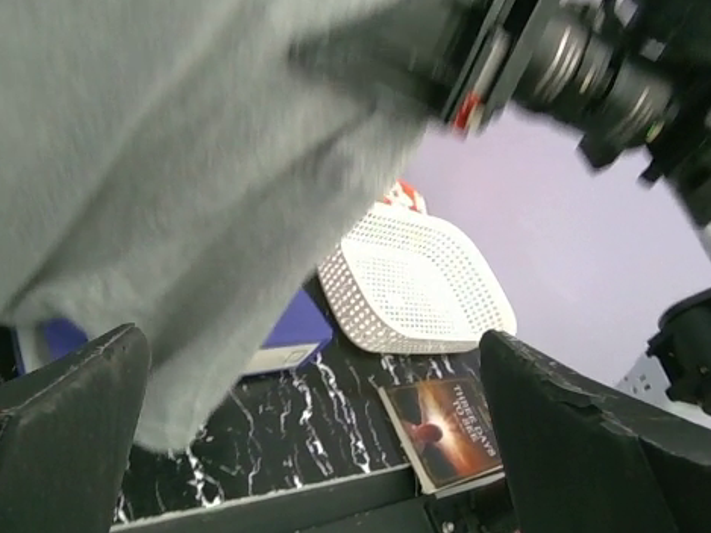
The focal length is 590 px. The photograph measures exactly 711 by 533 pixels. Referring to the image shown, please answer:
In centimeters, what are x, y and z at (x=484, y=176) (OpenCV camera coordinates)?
(25.4, -17.9, 118.4)

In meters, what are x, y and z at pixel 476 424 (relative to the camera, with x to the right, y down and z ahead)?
(0.176, 0.232, 0.875)

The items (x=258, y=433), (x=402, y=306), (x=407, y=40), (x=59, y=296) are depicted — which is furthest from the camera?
(x=402, y=306)

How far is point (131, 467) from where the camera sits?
1.698 feet

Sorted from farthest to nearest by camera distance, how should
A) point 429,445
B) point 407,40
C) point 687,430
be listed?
point 429,445 > point 407,40 > point 687,430

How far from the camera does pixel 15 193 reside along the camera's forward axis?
0.335 metres

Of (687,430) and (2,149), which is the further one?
(2,149)

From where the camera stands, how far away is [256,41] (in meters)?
0.284

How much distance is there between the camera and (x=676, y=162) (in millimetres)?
332

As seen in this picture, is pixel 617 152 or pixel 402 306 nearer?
pixel 617 152

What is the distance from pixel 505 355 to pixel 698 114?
26.5 cm

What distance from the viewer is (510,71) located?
0.919 ft

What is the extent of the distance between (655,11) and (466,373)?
73.1cm

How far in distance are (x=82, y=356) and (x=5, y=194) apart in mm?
277

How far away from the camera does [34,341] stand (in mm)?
488

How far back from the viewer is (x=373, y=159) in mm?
319

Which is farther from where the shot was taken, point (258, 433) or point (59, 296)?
point (258, 433)

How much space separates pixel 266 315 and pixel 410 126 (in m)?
0.147

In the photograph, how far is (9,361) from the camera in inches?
19.65

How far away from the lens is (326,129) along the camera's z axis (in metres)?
0.313

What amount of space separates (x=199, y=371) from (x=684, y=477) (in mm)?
362

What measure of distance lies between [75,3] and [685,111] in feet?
1.054

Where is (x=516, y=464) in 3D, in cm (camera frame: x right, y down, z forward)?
(3.3, 4.0, 12.2)
